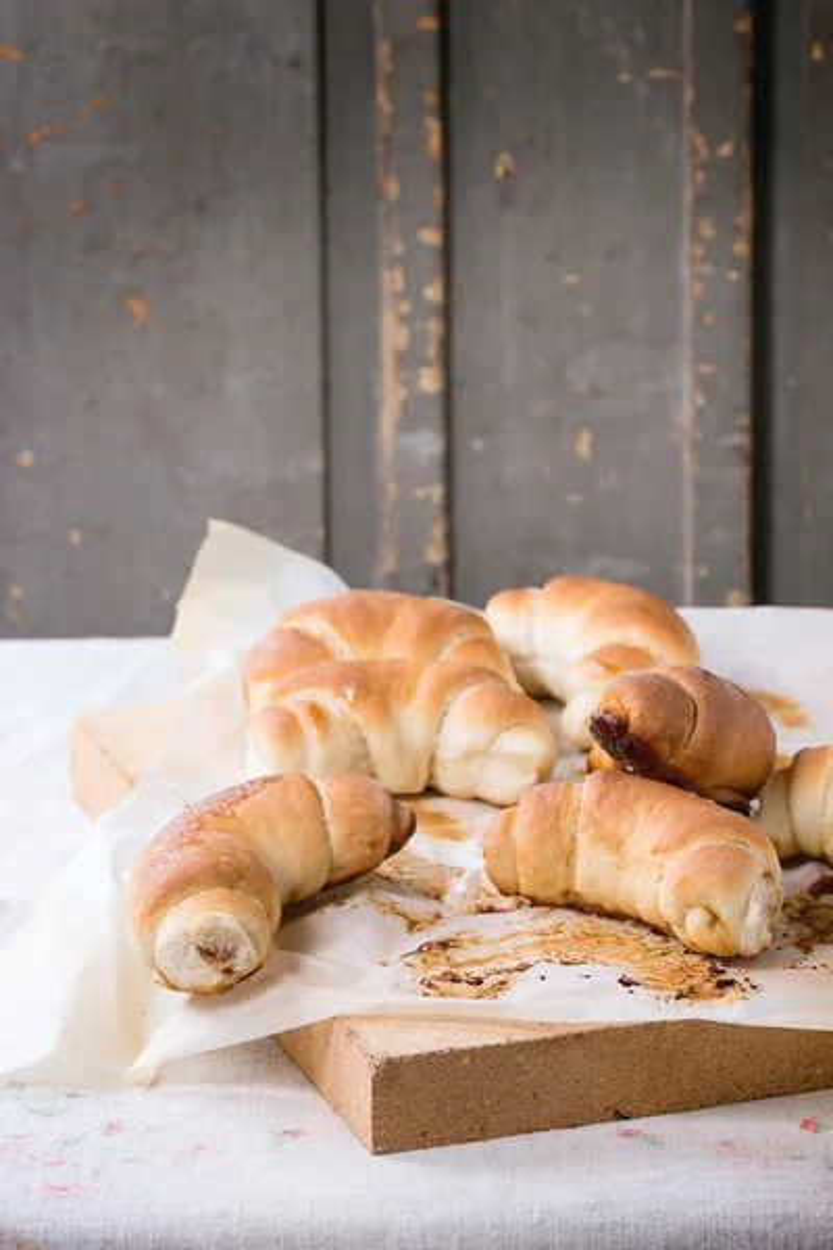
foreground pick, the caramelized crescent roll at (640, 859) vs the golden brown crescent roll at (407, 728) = the caramelized crescent roll
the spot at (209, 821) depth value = 73.1 centimetres
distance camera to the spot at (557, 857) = 74.7 centimetres
